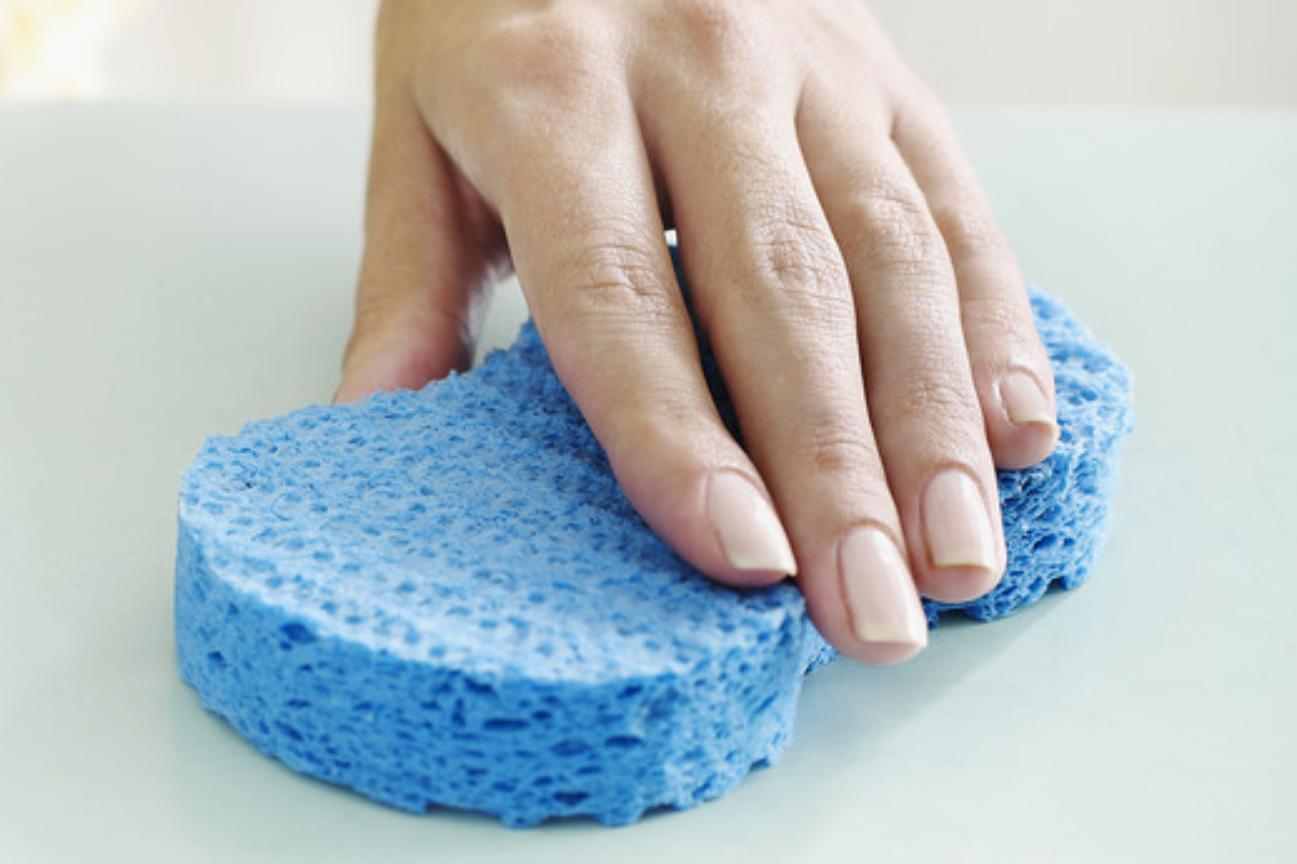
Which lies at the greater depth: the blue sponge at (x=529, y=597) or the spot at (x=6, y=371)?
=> the spot at (x=6, y=371)
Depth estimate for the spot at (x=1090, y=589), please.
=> 0.394 metres
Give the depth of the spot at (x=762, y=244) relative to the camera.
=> 0.404 metres
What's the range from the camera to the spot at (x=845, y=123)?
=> 0.438 metres
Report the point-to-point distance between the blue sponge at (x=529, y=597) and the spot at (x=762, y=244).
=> 0.082 metres
